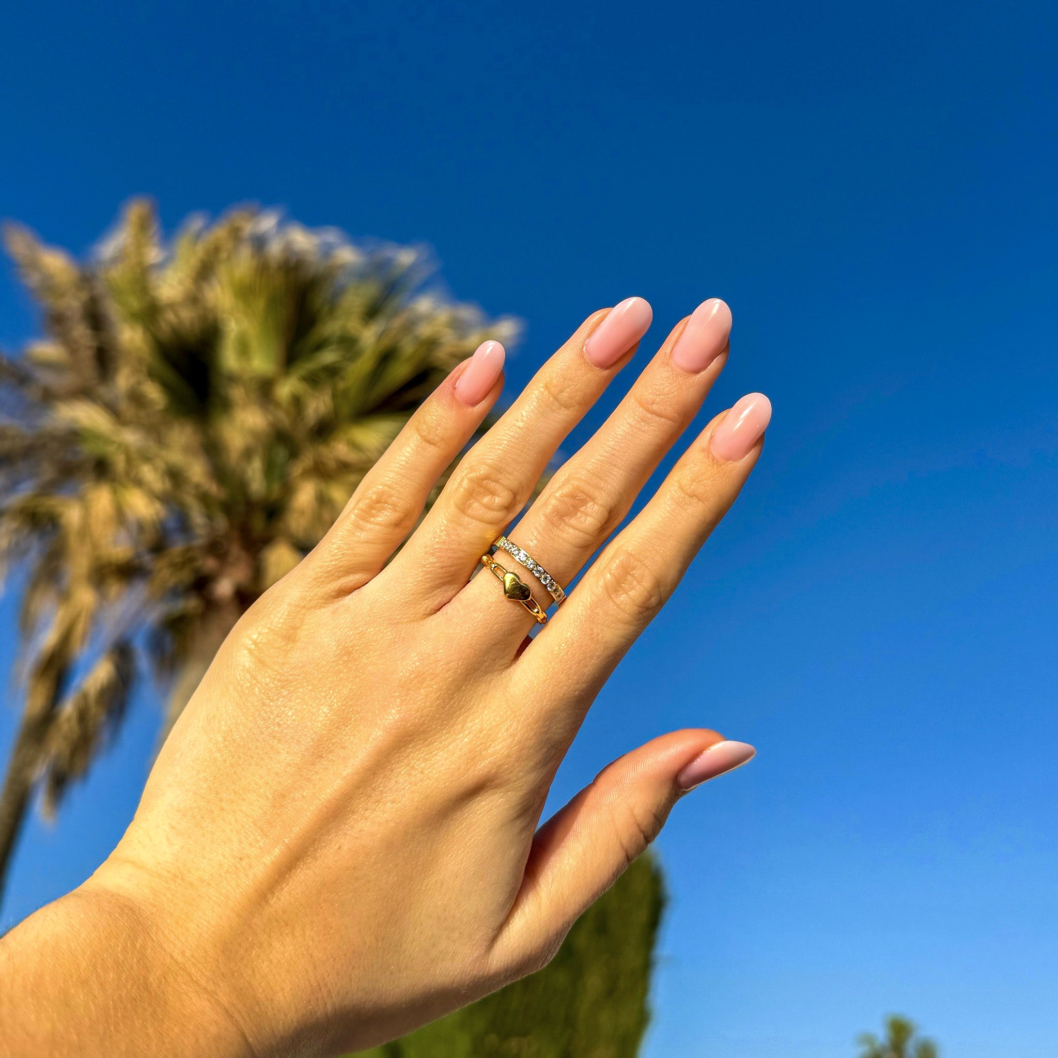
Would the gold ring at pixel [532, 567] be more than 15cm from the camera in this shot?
Yes.
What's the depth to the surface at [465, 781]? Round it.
27cm.
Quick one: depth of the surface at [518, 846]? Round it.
27cm.
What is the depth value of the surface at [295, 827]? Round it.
26cm.
